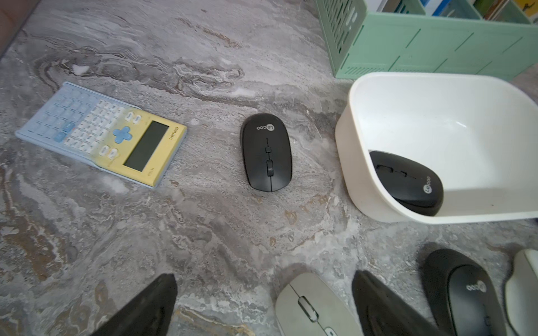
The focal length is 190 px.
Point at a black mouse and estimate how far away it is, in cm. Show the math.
Pixel: (266, 147)
Edges: (260, 113), (272, 191)
Size in the image = √((272 − 260)² + (191 − 113)²) = 79 px
Physical size ≈ 8.9 cm
Depth = focal length × physical size / size in the image = 190 × 8.9 / 79 = 21.4 cm
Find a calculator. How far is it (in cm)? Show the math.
Pixel: (85, 125)
Edges: (88, 164), (113, 98)
Size in the image = √((113 − 88)² + (164 − 98)²) = 71 px
Physical size ≈ 8.1 cm
Depth = focal length × physical size / size in the image = 190 × 8.1 / 71 = 21.7 cm
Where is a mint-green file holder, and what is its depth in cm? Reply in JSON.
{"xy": [410, 41], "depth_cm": 25.5}
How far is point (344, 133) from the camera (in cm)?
21.8
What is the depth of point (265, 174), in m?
0.208
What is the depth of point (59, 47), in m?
0.271
